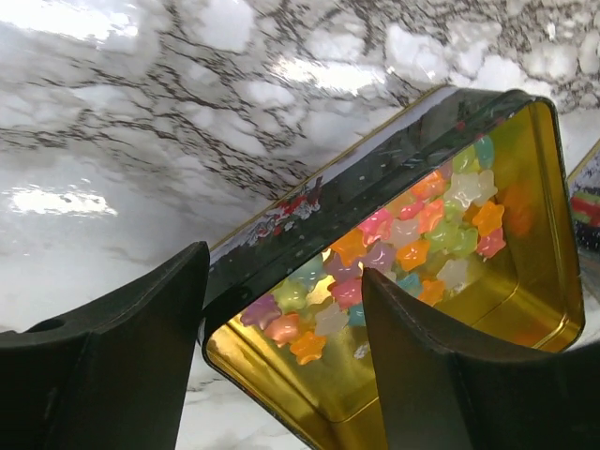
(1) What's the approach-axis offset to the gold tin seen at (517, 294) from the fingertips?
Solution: Roughly 3 cm.
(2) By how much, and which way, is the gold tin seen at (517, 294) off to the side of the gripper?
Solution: Estimate: 14 cm to the right.
